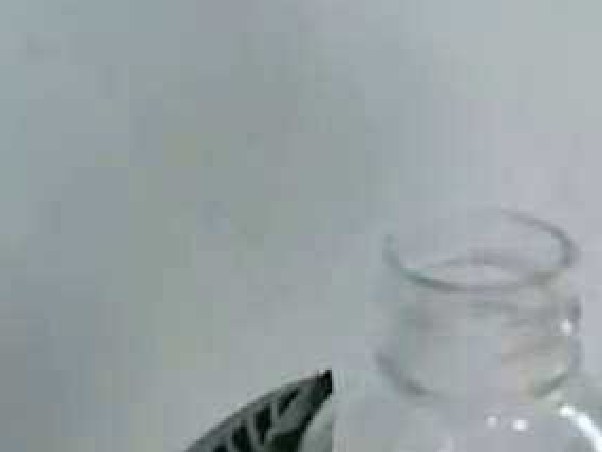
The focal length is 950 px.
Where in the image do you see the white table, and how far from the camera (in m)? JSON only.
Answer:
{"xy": [74, 45], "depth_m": 0.282}

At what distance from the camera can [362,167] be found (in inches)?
10.37

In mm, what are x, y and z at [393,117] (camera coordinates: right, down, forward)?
(26, -31, 269)

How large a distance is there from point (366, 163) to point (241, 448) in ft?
0.520

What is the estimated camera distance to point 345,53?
278 mm

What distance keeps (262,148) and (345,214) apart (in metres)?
0.030

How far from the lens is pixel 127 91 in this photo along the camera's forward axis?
275 mm

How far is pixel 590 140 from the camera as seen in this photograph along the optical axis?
0.862 ft

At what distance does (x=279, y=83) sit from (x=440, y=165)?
52 mm

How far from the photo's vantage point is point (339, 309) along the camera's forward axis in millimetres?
247

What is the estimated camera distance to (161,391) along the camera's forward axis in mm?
241

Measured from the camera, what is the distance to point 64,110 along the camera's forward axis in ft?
0.898

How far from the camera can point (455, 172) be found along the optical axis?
26.1 cm

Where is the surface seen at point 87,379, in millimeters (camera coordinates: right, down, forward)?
(-52, 38, 244)

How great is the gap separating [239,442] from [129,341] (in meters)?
0.138
